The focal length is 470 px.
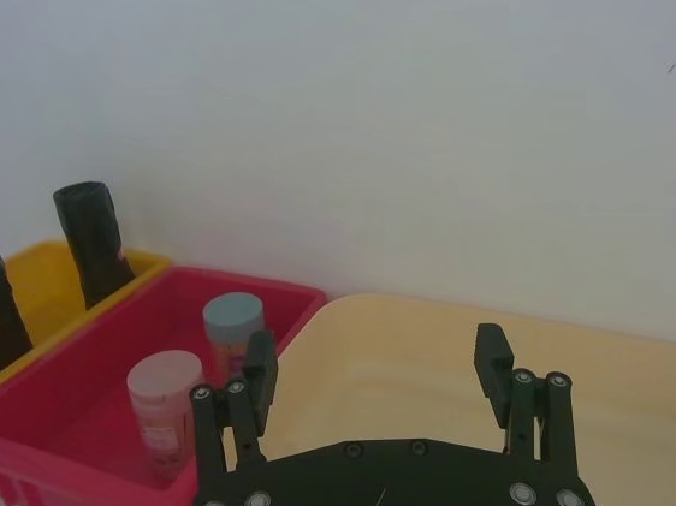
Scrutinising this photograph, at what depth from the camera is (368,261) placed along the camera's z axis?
0.44 metres

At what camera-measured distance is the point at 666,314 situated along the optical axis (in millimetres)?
346

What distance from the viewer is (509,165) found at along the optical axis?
1.146ft

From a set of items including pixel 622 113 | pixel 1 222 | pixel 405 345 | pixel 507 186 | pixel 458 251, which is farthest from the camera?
pixel 1 222

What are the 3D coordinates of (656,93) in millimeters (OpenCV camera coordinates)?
(202, -102, 289)

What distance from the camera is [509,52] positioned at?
316mm

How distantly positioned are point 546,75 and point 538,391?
0.811 ft

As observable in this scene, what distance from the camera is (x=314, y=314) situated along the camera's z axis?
410mm

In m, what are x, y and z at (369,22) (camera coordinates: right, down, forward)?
(0.024, -0.170, 0.346)

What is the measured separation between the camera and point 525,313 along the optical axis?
15.54 inches

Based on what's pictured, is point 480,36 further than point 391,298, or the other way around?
point 391,298

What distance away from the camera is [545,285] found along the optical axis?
0.38 meters

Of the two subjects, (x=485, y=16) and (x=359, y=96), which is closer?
(x=485, y=16)

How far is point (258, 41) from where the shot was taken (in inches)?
15.35

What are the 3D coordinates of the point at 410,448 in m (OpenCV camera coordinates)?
(0.018, 0.048, 0.115)

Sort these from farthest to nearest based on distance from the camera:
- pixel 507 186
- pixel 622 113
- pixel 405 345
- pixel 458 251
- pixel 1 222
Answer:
1. pixel 1 222
2. pixel 405 345
3. pixel 458 251
4. pixel 507 186
5. pixel 622 113

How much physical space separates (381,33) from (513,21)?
9.3 centimetres

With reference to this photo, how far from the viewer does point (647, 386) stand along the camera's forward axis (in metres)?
0.36

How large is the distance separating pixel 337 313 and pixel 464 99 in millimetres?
208

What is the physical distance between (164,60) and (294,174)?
0.16 metres

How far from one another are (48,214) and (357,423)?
1.468 ft

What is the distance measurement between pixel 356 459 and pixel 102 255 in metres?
0.42

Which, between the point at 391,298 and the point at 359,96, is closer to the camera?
the point at 359,96
